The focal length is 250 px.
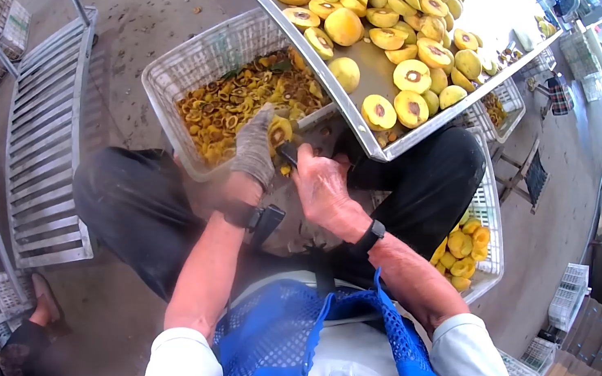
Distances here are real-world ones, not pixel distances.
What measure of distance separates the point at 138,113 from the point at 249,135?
662mm

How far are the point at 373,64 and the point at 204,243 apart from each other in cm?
45.8

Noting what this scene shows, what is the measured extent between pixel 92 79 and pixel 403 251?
123.4 centimetres

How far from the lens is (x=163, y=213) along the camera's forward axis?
12.94 inches

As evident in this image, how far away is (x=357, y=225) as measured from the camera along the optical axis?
35.9 cm

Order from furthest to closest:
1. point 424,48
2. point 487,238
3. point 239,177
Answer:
point 487,238, point 424,48, point 239,177

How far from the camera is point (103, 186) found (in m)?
0.26

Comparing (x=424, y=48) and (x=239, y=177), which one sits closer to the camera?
(x=239, y=177)

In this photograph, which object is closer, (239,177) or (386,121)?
(239,177)

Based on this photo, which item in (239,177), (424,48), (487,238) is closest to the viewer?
(239,177)

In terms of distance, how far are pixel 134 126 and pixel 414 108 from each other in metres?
0.87

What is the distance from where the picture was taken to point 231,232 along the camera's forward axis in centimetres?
34.5

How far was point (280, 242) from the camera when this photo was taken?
754mm

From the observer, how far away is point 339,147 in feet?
2.53

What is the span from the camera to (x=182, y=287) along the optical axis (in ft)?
0.96

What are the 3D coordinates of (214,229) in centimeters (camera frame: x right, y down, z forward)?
(-12.2, 5.9, 33.7)

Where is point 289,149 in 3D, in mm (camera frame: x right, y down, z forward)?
(-20, -65, 416)

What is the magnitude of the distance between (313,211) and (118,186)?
291 mm

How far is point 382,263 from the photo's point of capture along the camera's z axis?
0.34 metres

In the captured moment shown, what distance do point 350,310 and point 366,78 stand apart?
41.8 cm

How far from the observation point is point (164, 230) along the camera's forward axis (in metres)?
0.32

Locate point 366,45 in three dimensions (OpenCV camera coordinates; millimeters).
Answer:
(142, -299, 451)

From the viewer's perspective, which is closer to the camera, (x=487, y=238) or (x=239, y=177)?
(x=239, y=177)
